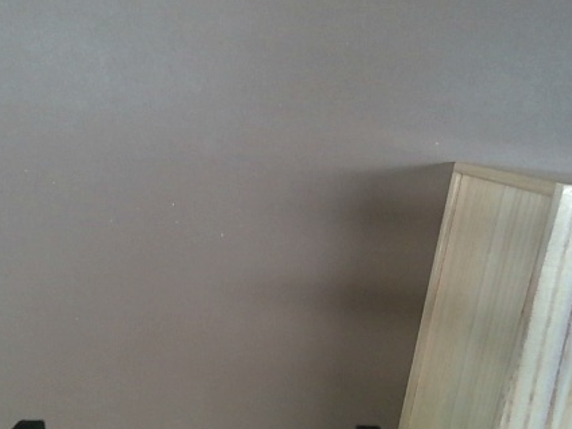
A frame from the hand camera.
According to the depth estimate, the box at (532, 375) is 17 inches from the camera.
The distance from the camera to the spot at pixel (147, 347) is 25 inches.
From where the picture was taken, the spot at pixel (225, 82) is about 23 inches away.
